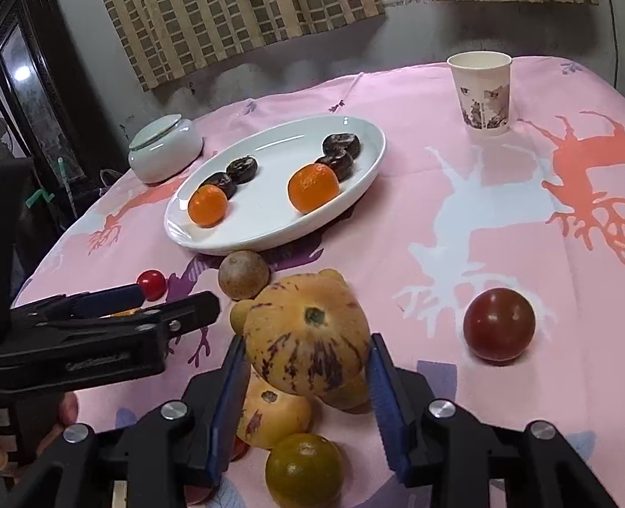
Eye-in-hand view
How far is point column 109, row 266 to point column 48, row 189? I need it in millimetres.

1610 mm.

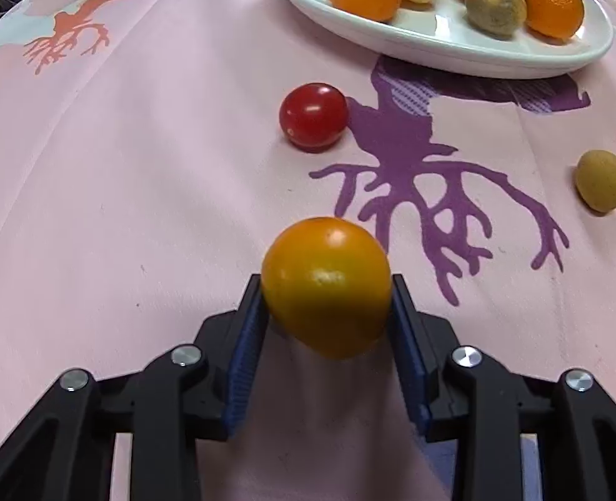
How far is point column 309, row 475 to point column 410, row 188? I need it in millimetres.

114 mm.

